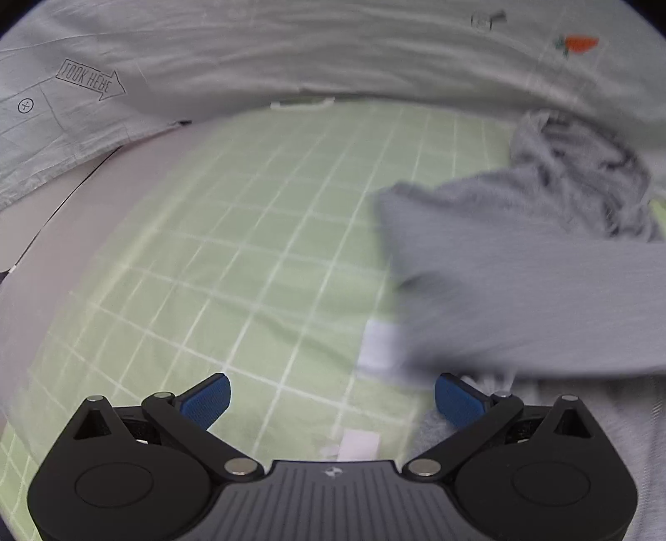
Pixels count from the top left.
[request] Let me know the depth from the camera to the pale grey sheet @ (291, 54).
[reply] 33.7cm
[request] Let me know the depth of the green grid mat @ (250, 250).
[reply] 23.4cm
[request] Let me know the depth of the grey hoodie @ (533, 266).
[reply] 18.5cm
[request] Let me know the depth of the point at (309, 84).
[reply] 37.5cm
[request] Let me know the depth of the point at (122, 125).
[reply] 36.9cm
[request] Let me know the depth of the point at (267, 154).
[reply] 31.6cm
